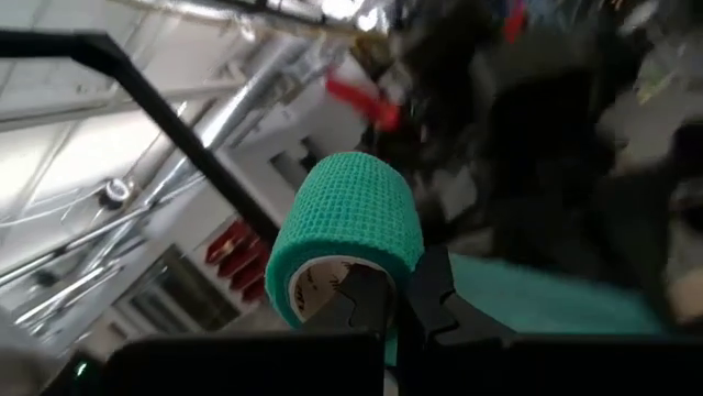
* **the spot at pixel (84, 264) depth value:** 4.70 meters.
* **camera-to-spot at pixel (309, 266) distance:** 0.09 meters.
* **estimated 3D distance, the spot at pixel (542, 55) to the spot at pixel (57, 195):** 4.65 meters.
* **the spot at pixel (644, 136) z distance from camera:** 2.54 meters.
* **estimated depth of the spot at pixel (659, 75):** 3.01 meters.
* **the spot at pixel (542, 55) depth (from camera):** 0.16 meters.
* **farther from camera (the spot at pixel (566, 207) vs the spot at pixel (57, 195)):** The spot at pixel (57, 195).
